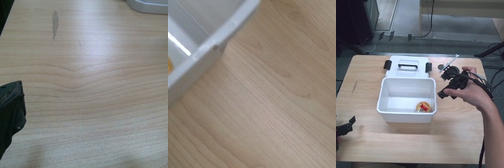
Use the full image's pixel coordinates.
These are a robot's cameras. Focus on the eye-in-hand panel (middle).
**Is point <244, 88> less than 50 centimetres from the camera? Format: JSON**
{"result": true}

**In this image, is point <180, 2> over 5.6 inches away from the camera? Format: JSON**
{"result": true}

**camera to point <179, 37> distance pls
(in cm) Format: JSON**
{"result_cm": 26.1}

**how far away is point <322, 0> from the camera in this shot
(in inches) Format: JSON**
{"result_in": 12.2}

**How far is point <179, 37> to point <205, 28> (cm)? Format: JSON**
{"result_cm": 3.1}

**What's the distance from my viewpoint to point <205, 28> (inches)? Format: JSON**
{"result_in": 10.5}

